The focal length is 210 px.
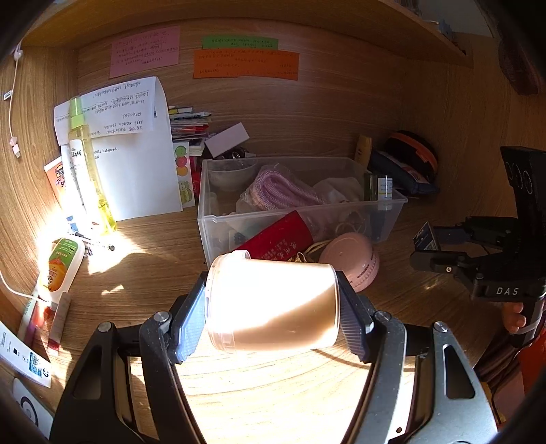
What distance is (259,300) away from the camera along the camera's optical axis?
0.298 ft

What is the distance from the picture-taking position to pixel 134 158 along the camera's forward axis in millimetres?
250

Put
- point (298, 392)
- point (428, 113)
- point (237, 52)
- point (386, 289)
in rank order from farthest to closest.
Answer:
point (428, 113)
point (237, 52)
point (386, 289)
point (298, 392)

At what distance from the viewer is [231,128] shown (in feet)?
1.070

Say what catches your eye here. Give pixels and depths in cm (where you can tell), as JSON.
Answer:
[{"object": "tall yellow bottle", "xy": [89, 171]}, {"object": "desk", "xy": [154, 266], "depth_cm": 22.0}, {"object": "pale jar", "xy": [273, 304], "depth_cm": 9.0}, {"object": "tube", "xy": [60, 266]}]

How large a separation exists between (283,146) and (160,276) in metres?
0.357

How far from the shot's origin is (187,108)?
29.8 cm

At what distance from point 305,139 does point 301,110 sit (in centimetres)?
6.8

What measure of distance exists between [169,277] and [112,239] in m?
0.138

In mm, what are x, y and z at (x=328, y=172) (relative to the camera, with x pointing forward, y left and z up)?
(360, -99, 86)

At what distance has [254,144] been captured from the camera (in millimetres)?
420

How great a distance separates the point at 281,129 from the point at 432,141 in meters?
0.373

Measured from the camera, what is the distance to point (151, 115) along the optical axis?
189 millimetres

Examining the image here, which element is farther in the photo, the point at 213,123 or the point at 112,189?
the point at 213,123

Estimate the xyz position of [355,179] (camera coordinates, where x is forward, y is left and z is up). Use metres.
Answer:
(0.310, -0.131, 0.065)

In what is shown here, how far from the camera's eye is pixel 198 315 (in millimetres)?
87

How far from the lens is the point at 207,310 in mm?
90

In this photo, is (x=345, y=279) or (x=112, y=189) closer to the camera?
(x=345, y=279)
